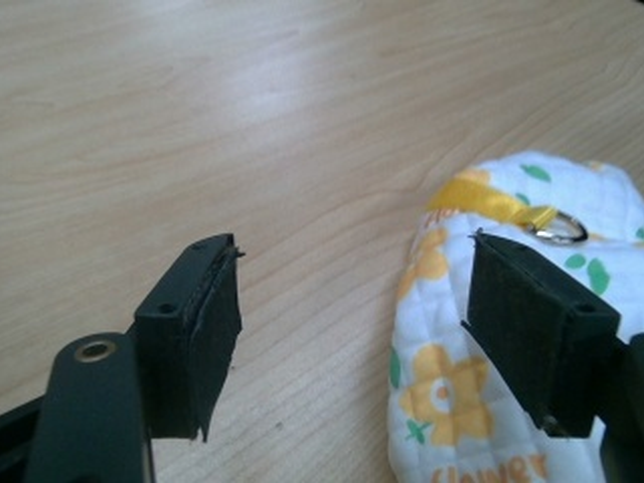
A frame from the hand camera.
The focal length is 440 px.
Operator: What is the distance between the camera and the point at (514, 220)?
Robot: 15.4 cm
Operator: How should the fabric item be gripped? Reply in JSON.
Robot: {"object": "quilted fabric item", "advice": "It looks soft and padded, so pinch a fold or edge of the fabric gently and avoid snagging the yellow loop and metal ring."}
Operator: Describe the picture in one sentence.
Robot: A black two-fingered gripper is over a light wood-grain surface, with one finger above a white quilted fabric item printed with orange flowers and green leaves.
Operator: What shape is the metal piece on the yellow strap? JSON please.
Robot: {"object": "metal piece on yellow strap", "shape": "rounded ring"}
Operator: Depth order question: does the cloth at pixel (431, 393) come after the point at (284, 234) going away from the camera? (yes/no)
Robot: no
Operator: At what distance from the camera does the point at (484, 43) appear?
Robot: 33.6 cm
